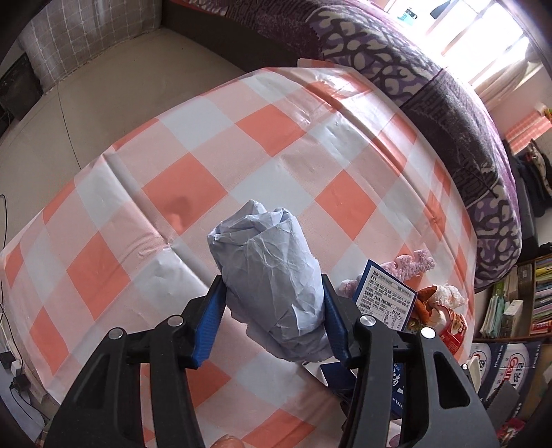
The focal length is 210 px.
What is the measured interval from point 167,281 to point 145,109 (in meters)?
0.561

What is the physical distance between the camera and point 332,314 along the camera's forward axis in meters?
0.084

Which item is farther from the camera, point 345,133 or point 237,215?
point 345,133

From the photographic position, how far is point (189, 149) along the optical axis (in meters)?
0.177

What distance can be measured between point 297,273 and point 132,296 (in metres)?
0.134

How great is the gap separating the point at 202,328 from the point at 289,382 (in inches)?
5.14

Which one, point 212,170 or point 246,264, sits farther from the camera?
point 212,170

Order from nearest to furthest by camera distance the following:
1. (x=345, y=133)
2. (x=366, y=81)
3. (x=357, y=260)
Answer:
(x=357, y=260) → (x=345, y=133) → (x=366, y=81)

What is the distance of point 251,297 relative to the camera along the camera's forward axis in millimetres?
95

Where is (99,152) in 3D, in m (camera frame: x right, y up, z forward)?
(-0.448, 0.198, 0.391)

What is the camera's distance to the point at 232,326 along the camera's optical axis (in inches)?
5.97

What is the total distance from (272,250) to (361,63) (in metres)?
0.449

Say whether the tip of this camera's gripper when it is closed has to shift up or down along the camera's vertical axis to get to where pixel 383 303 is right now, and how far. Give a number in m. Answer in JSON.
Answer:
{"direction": "down", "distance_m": 0.032}

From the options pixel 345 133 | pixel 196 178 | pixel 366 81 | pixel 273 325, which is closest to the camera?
pixel 273 325

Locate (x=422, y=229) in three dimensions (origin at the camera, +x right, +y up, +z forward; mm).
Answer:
(194, -2, 224)

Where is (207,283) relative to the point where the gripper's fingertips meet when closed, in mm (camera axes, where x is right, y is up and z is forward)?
(-49, -8, 25)

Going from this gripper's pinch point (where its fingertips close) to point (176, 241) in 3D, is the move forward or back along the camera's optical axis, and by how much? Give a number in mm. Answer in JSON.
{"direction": "forward", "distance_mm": 26}

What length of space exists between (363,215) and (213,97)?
21.0 cm

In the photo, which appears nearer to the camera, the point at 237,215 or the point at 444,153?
the point at 237,215

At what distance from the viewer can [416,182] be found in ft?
0.782

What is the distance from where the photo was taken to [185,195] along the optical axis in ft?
0.547

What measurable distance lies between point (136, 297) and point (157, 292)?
0.019 metres

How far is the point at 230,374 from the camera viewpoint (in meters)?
0.140

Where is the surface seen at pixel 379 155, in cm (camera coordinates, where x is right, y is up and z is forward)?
(13.3, 9.1, 22.9)

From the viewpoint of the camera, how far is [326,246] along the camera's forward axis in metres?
0.189

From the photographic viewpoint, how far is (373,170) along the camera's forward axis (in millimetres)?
223

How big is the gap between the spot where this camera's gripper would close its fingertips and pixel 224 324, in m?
0.058
